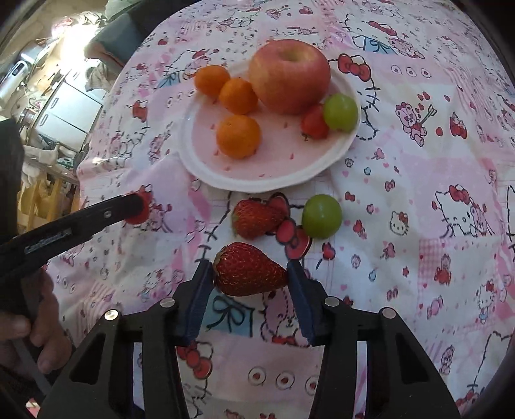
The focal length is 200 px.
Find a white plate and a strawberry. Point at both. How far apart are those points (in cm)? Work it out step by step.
White plate: pixel (257, 182), depth ≈ 16.3 cm
Strawberry: pixel (249, 269), depth ≈ 10.9 cm
Difference in the image plane ≈ 5.8 cm
Depth difference = 16.3 - 10.9 = 5.4 cm
Distance = sqrt(difference in the image plane^2 + depth difference^2) = sqrt(5.8^2 + 5.4^2) = 7.9 cm
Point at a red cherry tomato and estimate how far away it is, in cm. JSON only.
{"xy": [314, 124], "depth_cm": 15.8}
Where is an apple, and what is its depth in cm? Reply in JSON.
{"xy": [290, 76], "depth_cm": 13.5}
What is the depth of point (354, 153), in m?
0.150
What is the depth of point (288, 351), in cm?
12.1
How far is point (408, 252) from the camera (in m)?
0.108
